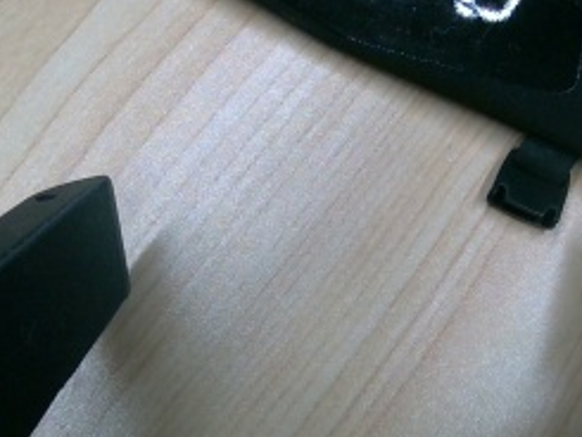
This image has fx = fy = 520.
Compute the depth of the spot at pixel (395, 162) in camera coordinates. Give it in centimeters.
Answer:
The spot at pixel (395, 162) sits about 10.3 centimeters away.
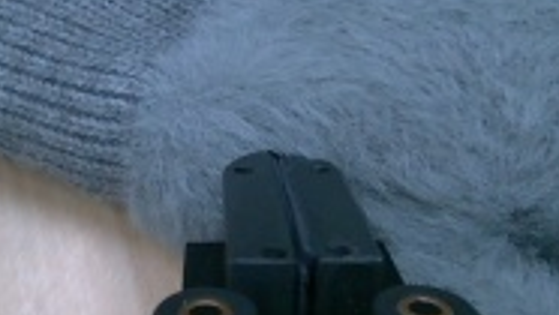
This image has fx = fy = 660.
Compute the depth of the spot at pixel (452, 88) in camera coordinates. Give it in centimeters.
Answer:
The spot at pixel (452, 88) sits about 11.4 centimeters away.
